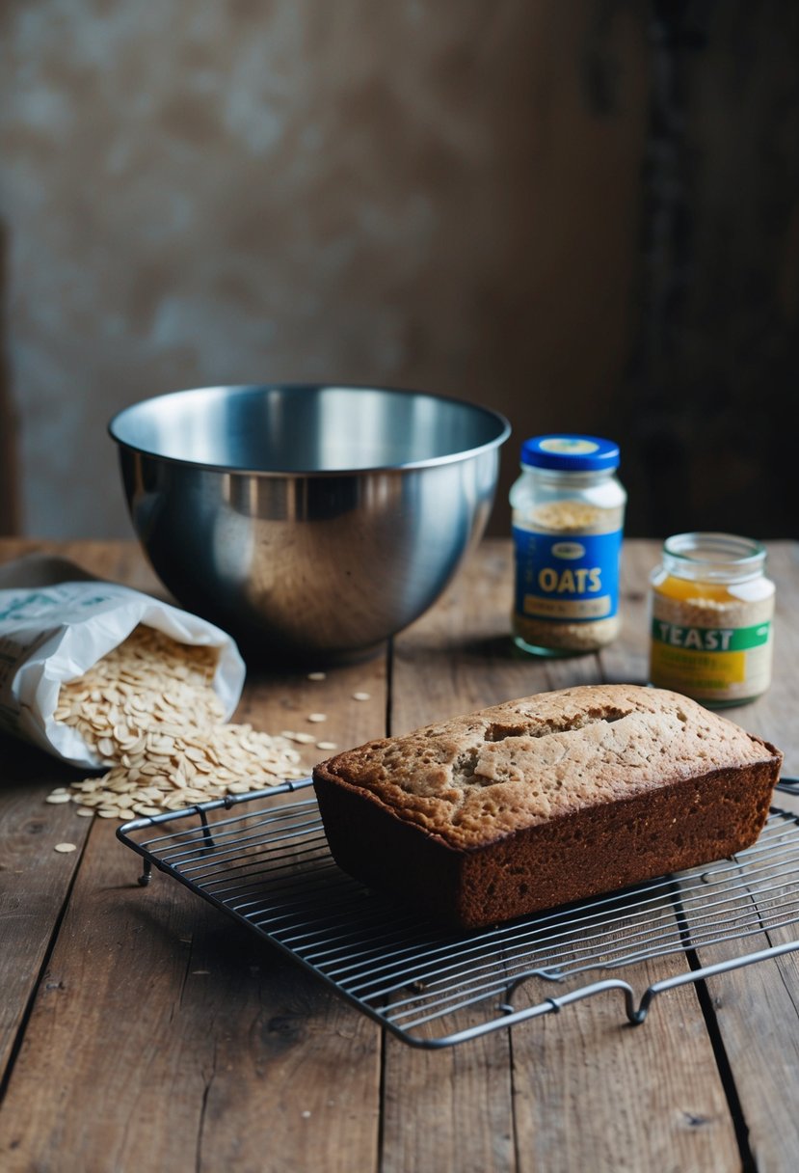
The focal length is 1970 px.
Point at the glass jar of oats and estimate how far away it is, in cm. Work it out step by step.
Position in the image: (567, 544)
Opposite edges: (563, 655), (572, 434)
Apparent span = √((572 − 563)² + (655 − 434)²) = 221 px
Actual span ≈ 13.8 cm
Depth = focal length × actual span / apparent span = 1970 × 13.8 / 221 = 123.0 cm
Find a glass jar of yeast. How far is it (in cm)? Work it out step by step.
Position in the image: (711, 619)
Opposite edges: (709, 533), (715, 707)
Apparent span = √((715 − 709)² + (707 − 533)²) = 174 px
Actual span ≈ 10.4 cm
Depth = focal length × actual span / apparent span = 1970 × 10.4 / 174 = 117.7 cm
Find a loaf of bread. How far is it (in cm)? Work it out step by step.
Position in the image: (545, 802)
Opposite edges: (327, 830), (777, 770)
Apparent span = √((777 − 327)² + (830 − 770)²) = 454 px
Actual span ≈ 21.8 cm
Depth = focal length × actual span / apparent span = 1970 × 21.8 / 454 = 94.6 cm
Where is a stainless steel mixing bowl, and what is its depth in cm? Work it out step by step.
Position in the image: (306, 508)
Opposite edges: (130, 504), (489, 508)
Apparent span = √((489 − 130)² + (508 − 504)²) = 359 px
Actual span ≈ 21.9 cm
Depth = focal length × actual span / apparent span = 1970 × 21.9 / 359 = 120.2 cm
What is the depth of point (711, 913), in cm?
94.9
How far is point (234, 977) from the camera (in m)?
0.910
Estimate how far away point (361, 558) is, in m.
1.181
